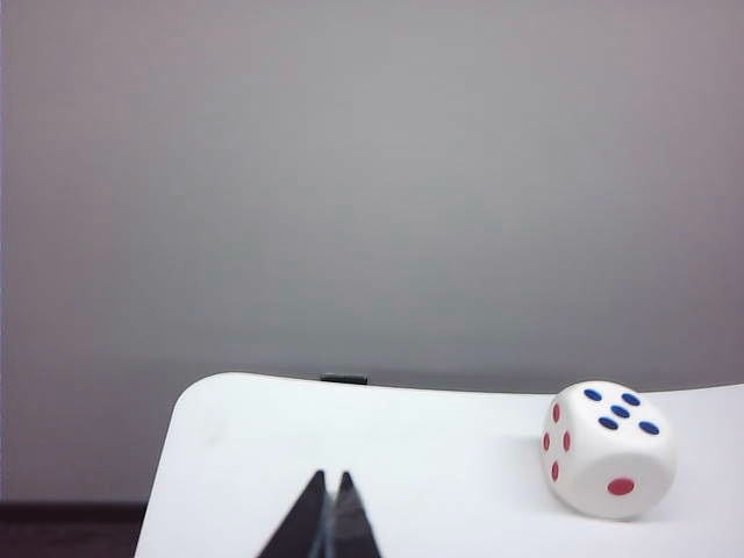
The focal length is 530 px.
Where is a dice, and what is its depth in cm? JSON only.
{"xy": [608, 442], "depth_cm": 40.8}
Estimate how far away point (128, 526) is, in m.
1.12
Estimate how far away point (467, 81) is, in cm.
75.0
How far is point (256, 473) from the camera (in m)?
0.44
